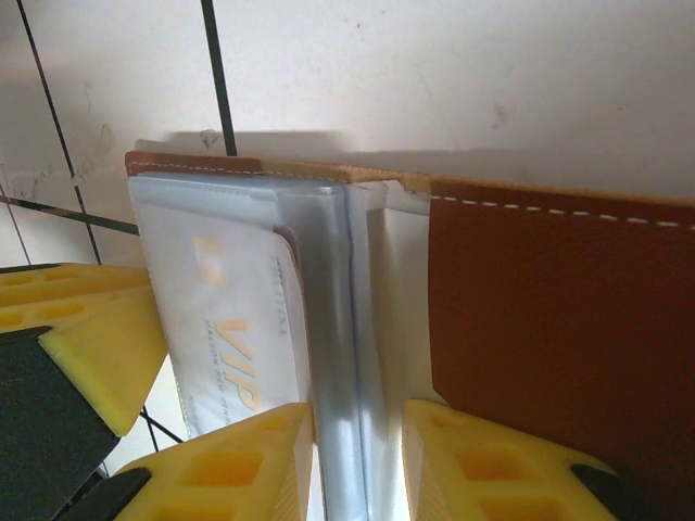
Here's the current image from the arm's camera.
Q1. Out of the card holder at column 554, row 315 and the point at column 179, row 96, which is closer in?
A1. The card holder at column 554, row 315 is in front.

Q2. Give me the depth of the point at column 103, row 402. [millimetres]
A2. 109 mm from the camera.

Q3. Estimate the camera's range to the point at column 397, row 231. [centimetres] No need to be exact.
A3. Maybe 8 cm.

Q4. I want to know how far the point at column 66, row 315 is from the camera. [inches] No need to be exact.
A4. Roughly 4 in.

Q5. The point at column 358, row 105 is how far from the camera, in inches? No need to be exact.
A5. Around 3 in.

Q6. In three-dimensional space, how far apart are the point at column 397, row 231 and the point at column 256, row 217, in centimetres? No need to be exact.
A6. It comes to 3 cm.

